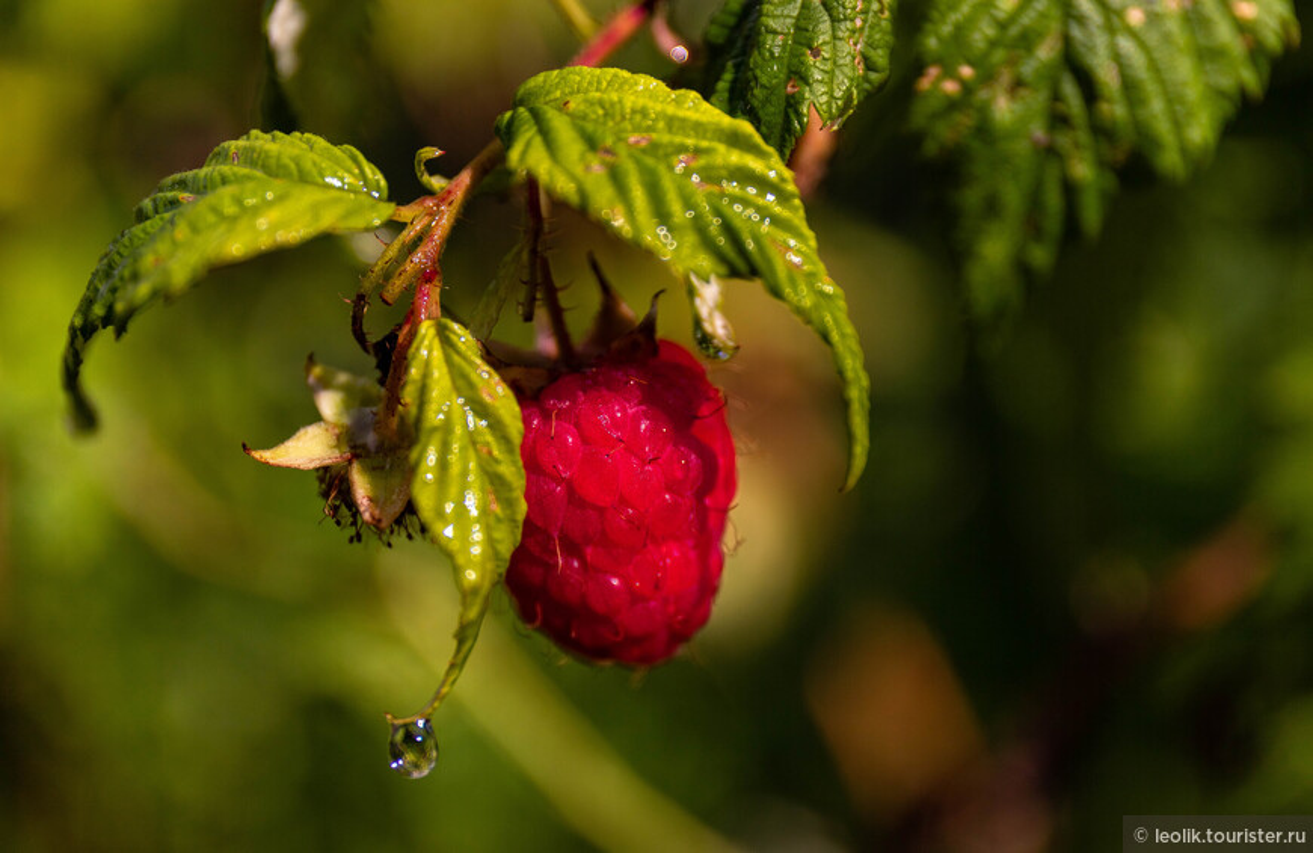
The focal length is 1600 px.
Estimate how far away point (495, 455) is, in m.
0.089
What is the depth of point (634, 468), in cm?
10.4
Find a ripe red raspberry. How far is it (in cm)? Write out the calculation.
Pixel: (624, 508)
Opposite edges: (602, 658), (660, 341)
Size in the image = √((660 - 602)² + (658 - 341)²) = 322 px
Real size ≈ 2.1 cm
Distance = focal length × real size / size in the image = 1600 × 2.1 / 322 = 10.4 cm
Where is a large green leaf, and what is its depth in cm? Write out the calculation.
Pixel: (684, 195)
Opposite edges: (536, 77), (868, 379)
Size in the image = √((868 - 536)² + (379 - 77)²) = 449 px
Real size ≈ 2.5 cm
Distance = focal length × real size / size in the image = 1600 × 2.5 / 449 = 8.9 cm
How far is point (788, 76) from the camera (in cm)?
9.9
